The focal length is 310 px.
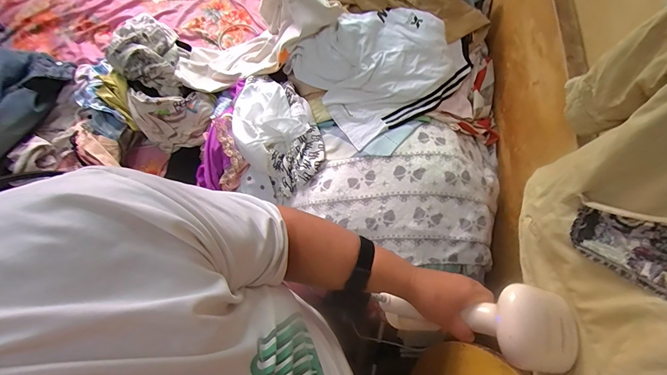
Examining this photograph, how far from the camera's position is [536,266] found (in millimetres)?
464

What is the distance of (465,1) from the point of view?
796 mm

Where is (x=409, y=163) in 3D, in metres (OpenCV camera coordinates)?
(0.174, -0.054, 0.708)

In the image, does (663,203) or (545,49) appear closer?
(663,203)

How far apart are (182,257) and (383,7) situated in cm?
75.5

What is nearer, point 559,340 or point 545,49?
point 559,340

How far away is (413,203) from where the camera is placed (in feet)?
2.274

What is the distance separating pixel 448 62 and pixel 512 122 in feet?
0.732

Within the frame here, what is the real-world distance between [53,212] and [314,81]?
0.709m

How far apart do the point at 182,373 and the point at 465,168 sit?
0.664 metres

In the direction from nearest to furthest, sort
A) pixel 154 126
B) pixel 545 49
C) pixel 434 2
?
pixel 545 49, pixel 434 2, pixel 154 126

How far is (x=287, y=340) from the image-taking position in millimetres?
307

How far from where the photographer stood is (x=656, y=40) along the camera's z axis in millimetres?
365

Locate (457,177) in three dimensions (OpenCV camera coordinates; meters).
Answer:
(0.277, -0.023, 0.691)

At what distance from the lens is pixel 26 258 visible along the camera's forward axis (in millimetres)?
160

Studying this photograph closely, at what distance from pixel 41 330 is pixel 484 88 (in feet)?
3.177

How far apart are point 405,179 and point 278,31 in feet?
1.740

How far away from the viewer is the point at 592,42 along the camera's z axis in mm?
585

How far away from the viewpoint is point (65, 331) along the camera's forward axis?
0.512ft

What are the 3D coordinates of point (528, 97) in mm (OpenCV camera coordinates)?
(453, -210, 717)

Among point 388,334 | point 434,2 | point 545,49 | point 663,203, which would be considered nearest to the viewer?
point 663,203

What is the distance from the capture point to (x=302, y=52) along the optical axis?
78.5 centimetres

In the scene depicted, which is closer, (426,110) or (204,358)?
(204,358)
